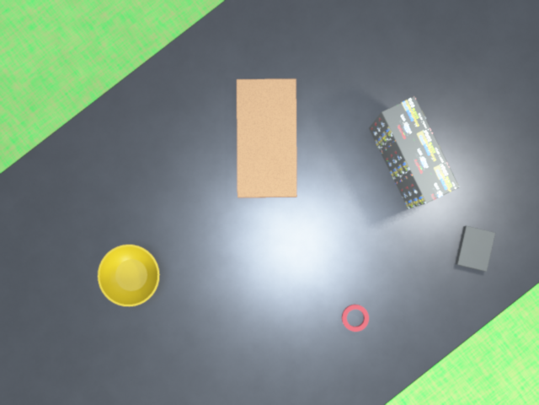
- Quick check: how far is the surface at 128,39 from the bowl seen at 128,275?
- 3.5 ft
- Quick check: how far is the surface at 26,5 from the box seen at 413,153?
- 4.8 ft
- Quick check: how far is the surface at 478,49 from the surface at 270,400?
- 2.4 ft
